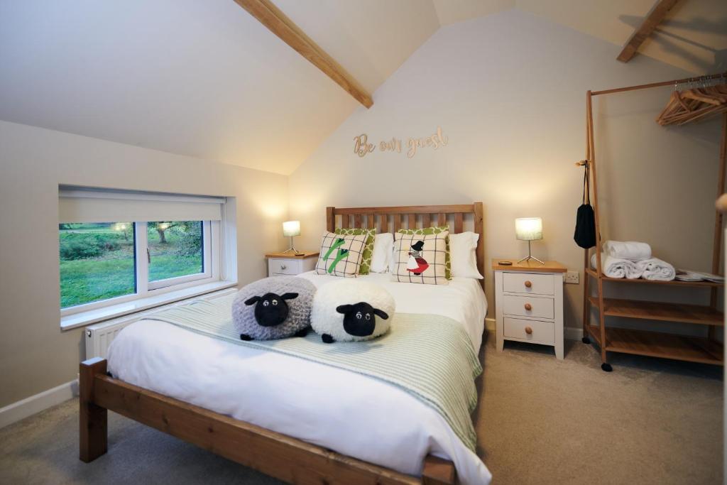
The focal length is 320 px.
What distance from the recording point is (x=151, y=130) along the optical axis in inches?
84.8

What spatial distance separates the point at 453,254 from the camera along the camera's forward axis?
2.59 metres

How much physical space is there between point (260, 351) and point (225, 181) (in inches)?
85.8

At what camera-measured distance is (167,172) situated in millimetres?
2400

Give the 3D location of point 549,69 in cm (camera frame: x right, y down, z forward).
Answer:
(151, -140, 259)

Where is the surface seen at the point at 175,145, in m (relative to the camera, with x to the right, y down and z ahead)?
(-1.41, -0.72, 2.39)

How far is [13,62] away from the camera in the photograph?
147cm

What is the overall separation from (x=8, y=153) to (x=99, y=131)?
1.43 ft

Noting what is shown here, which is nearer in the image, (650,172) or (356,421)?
(356,421)

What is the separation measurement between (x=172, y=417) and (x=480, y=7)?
11.3 feet

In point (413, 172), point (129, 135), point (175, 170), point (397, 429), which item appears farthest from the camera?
point (413, 172)

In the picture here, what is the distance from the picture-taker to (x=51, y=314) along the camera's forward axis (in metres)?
1.81

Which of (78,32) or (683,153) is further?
(683,153)

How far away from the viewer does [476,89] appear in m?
2.82

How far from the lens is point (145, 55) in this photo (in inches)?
69.2

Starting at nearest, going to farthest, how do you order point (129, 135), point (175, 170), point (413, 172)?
point (129, 135), point (175, 170), point (413, 172)

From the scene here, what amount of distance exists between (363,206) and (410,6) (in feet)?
5.62

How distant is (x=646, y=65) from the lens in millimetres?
2354

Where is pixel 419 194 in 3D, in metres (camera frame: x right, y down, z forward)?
(0.53, -0.46, 3.06)

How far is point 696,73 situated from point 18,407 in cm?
465

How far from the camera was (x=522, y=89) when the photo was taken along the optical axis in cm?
267

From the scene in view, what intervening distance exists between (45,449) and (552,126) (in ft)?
12.2

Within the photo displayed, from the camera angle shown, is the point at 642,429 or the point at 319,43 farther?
the point at 319,43
